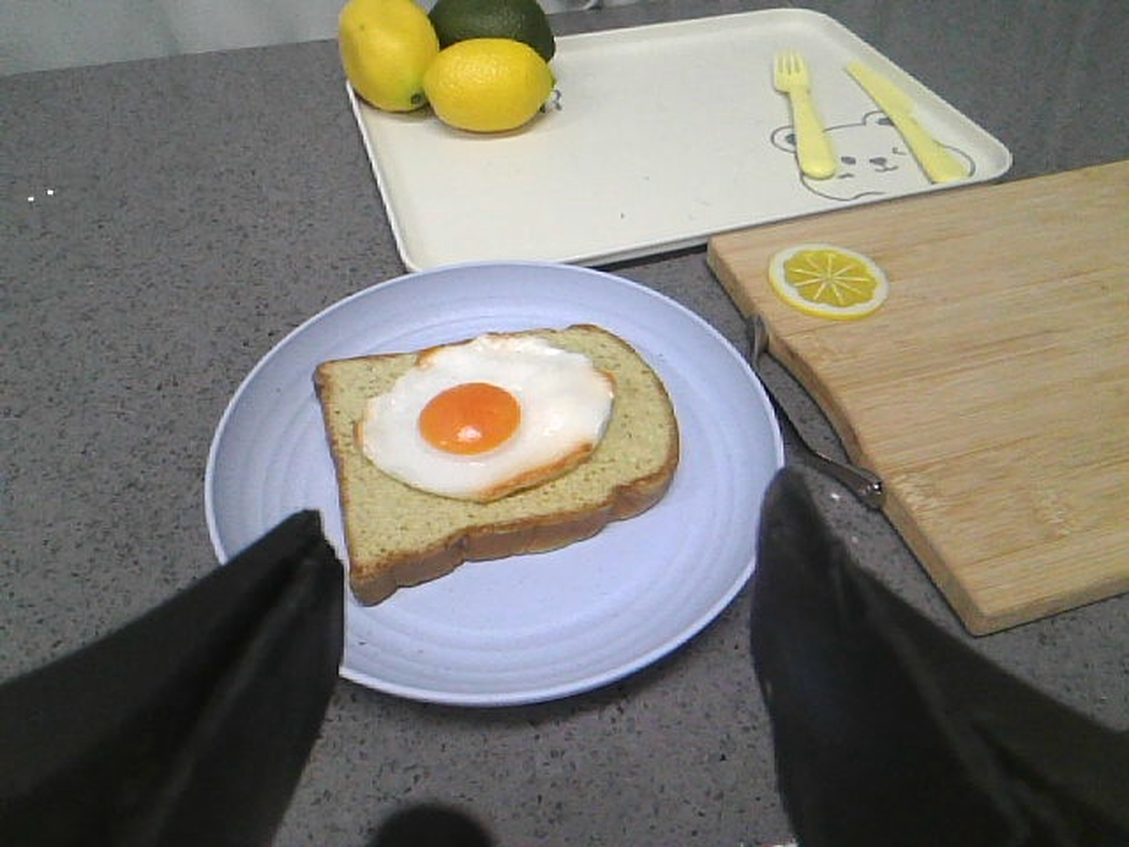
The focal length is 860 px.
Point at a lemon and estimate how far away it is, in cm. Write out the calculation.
Location: (385, 36)
Edge pixels: (341, 55), (434, 55)
Span in the image = 434 - 341 = 93 px
True span ≈ 6.3 cm
Depth = focal length × true span / span in the image = 860 × 6.3 / 93 = 58.3 cm
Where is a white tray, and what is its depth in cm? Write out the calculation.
Location: (660, 154)
Edge pixels: (381, 192), (917, 81)
Span in the image = √((917 - 381)² + (192 - 81)²) = 547 px
True span ≈ 37.7 cm
Depth = focal length × true span / span in the image = 860 × 37.7 / 547 = 59.3 cm
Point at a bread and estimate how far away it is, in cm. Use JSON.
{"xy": [410, 537], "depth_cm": 31.9}
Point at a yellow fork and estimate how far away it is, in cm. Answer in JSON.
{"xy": [789, 69], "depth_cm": 62.6}
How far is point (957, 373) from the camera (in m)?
0.391
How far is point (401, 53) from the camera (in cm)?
55.1
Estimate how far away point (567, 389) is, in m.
0.355
